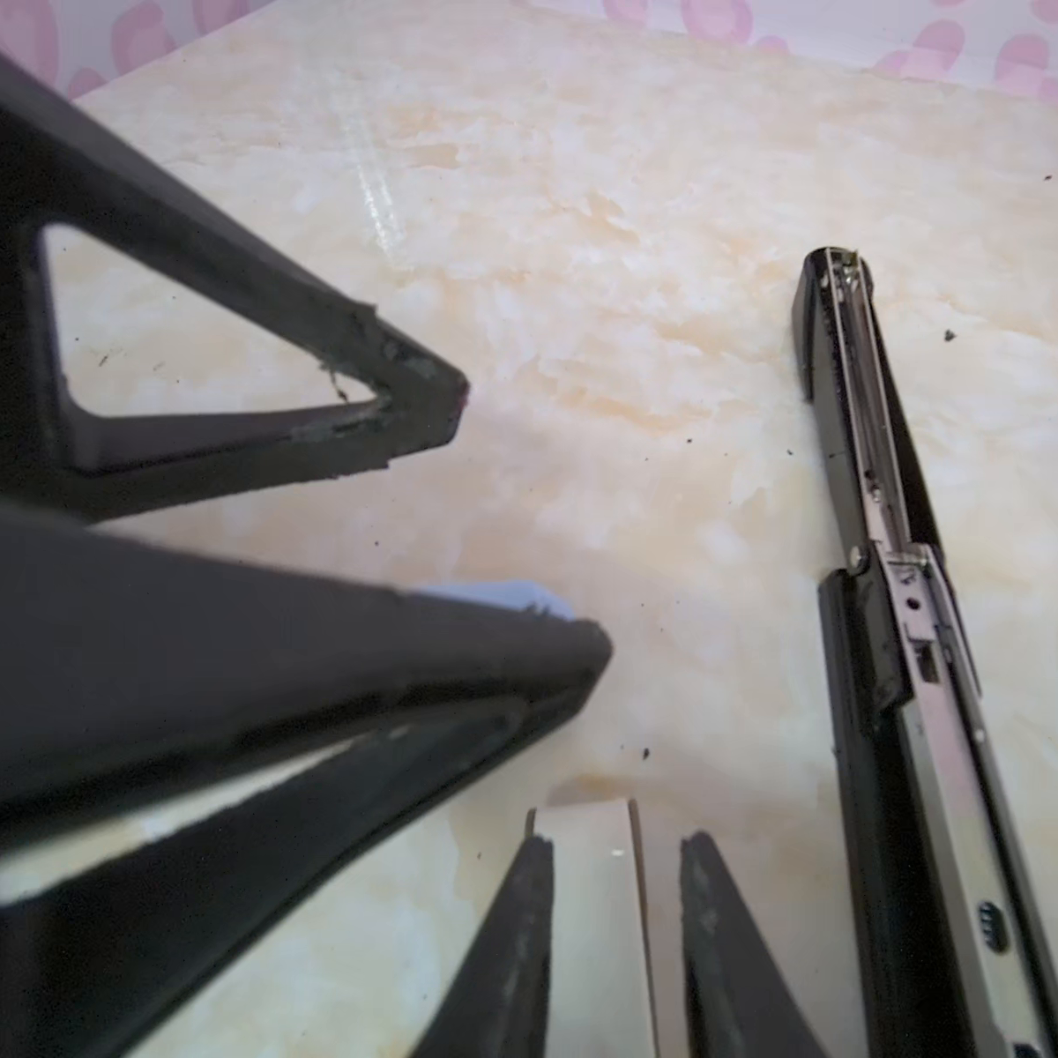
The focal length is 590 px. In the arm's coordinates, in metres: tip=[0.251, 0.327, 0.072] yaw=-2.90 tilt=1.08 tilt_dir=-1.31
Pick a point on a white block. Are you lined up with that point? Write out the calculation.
White block: at (592, 915)
Going straight down, the gripper lands at: (612, 890)
Gap right in the image ≈ -0.004 m
Gap up in the image ≈ -0.004 m
Image right, in the arm's axes = (cos(yaw), sin(yaw)) = (cos(-2.90), sin(-2.90)) = (-0.971, -0.239)
Image up, in the arm's axes = (-sin(yaw), cos(yaw)) = (0.239, -0.971)
Move = gap right × image right + gap up × image up = -0.004 × (-0.971, -0.239) + (-0.004) × (0.239, -0.971) = (0.003, 0.005) m
Target = tip + move = (0.251, 0.327) + (0.003, 0.005) = (0.254, 0.332) m
Length of the move = √(0.003² + 0.005²) = 0.006 m
Lined up (within 0.02 m)? 0.006 < 0.02, so yes
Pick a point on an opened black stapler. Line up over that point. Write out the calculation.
Opened black stapler: at (927, 659)
Going straight down, the gripper lands at: (612, 890)
Gap right in the image ≈ 0.081 m
Gap up in the image ≈ 0.049 m
Image right, in the arm's axes = (cos(yaw), sin(yaw)) = (cos(-2.90), sin(-2.90)) = (-0.971, -0.239)
Image up, in the arm's axes = (-sin(yaw), cos(yaw)) = (0.239, -0.971)
Move = gap right × image right + gap up × image up = 0.081 × (-0.971, -0.239) + 0.049 × (0.239, -0.971) = (-0.067, -0.067) m
Target = tip + move = (0.251, 0.327) + (-0.067, -0.067) = (0.184, 0.260) m
Length of the move = √((-0.067)² + (-0.067)²) = 0.095 m
Lined up before the move (within 0.02 m)? 0.095 ≥ 0.02, so no
